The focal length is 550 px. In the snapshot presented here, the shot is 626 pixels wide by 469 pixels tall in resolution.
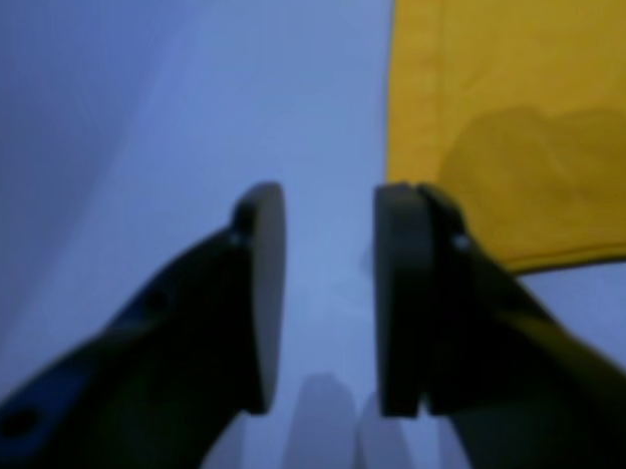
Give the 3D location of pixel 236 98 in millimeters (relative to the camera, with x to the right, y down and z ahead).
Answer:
(-33, -59, 241)

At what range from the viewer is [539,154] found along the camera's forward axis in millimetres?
188

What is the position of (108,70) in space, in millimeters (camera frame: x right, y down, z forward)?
(-99, -80, 272)

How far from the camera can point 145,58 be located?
0.886ft

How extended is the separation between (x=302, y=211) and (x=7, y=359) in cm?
11.9

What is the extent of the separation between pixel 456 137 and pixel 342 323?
82 mm

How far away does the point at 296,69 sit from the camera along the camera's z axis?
24.1 centimetres

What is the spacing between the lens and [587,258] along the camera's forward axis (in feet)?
0.543

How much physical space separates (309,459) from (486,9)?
0.192m

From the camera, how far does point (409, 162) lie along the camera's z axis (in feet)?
0.655

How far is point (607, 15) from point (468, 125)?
0.251ft

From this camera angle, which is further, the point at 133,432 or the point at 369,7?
the point at 369,7

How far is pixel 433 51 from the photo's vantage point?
22.5cm

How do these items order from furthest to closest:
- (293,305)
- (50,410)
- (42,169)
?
(42,169) > (293,305) > (50,410)

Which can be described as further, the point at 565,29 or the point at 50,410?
the point at 565,29

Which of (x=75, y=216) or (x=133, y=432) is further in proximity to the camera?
(x=75, y=216)

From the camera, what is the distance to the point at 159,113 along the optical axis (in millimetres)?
248

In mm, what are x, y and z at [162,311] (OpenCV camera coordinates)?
(-22, 11, 82)

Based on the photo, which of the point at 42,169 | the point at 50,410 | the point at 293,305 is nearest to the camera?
the point at 50,410

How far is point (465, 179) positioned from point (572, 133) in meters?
0.042

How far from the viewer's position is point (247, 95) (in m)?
0.240

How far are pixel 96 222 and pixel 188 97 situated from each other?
2.72 inches

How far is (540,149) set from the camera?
0.189m
